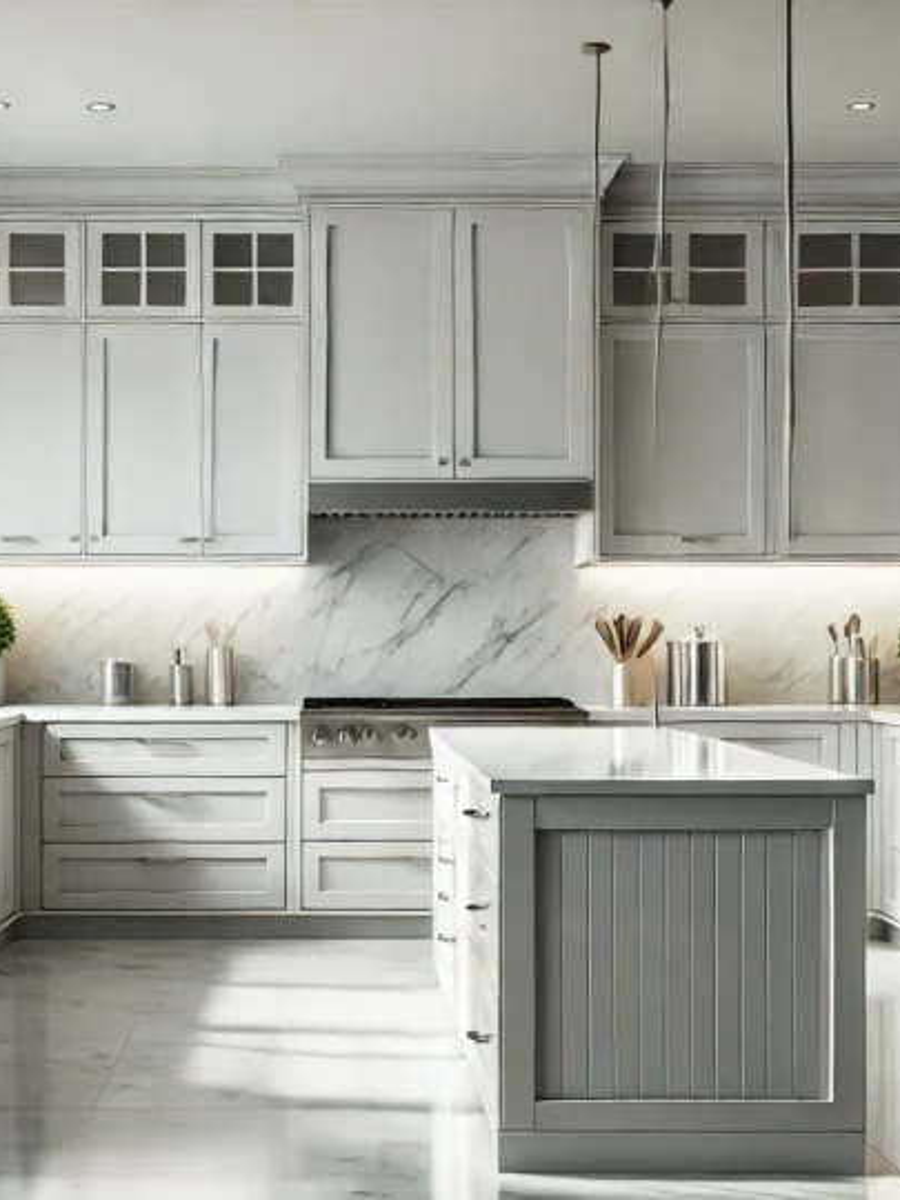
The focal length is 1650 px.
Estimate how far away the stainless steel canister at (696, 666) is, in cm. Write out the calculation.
Edge pixels: (697, 626), (697, 707)
Actual size ≈ 30.4 cm
Size in pixels = 707 - 626 = 81 px
Depth = focal length · actual size / size in pixels = 1650 · 30.4 / 81 = 619.3 cm
